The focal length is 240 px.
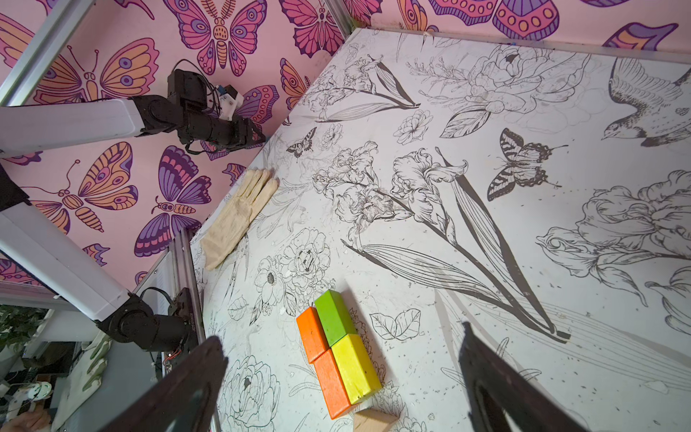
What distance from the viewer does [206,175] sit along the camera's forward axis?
2.276ft

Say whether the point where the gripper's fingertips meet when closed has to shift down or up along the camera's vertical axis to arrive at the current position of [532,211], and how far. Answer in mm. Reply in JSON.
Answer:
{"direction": "up", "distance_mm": 51}

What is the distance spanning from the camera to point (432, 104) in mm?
398

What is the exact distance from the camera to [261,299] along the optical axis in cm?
44.3

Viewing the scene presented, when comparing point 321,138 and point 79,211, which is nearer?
point 321,138

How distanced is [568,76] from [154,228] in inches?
36.19

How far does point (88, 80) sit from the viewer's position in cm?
48.7

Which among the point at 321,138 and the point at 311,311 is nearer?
the point at 311,311

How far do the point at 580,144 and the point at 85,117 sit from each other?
67.4 centimetres

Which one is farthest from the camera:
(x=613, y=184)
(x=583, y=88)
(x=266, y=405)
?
(x=266, y=405)

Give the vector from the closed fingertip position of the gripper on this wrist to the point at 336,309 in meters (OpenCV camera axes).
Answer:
(-0.004, 0.069, 0.224)

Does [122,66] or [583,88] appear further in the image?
[122,66]

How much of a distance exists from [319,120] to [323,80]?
0.419ft

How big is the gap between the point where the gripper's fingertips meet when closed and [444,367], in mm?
222

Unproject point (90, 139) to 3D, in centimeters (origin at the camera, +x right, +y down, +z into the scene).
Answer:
(-39.6, -10.7, 38.8)

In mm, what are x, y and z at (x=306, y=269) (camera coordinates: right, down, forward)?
(-55, 91, 412)

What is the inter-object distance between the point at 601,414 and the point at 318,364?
0.258 meters

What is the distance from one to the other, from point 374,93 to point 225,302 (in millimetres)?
497

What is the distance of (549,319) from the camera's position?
227 mm

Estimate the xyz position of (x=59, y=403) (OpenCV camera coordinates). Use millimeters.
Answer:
(-835, 535, 728)

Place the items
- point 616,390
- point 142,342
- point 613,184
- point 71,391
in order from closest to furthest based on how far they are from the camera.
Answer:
point 616,390, point 613,184, point 142,342, point 71,391

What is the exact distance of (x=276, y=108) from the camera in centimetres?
70.3

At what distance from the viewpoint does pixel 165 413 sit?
0.218 feet

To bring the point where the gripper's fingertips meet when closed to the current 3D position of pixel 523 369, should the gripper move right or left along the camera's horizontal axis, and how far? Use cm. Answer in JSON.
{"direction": "right", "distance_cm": 17.0}

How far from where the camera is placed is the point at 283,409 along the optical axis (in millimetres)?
338

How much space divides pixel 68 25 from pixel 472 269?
2.381 ft

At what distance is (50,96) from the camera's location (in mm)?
471
